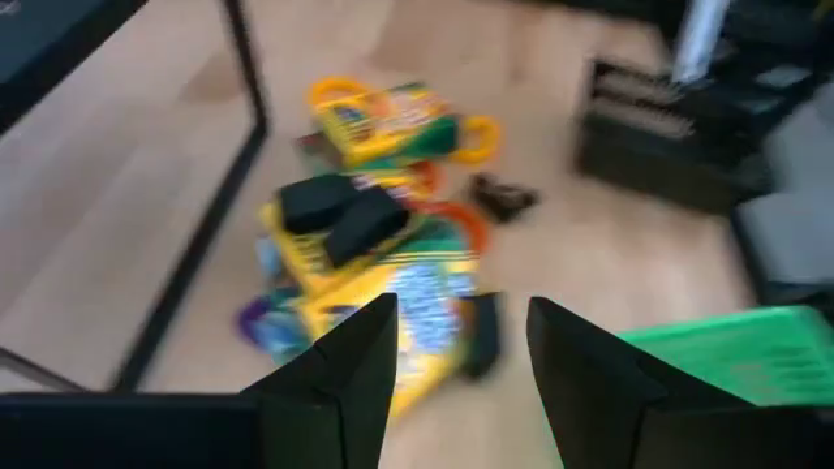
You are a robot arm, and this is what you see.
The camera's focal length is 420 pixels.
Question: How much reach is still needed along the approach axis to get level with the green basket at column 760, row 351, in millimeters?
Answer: 122 millimeters

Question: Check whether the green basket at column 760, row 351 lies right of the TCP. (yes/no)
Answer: yes

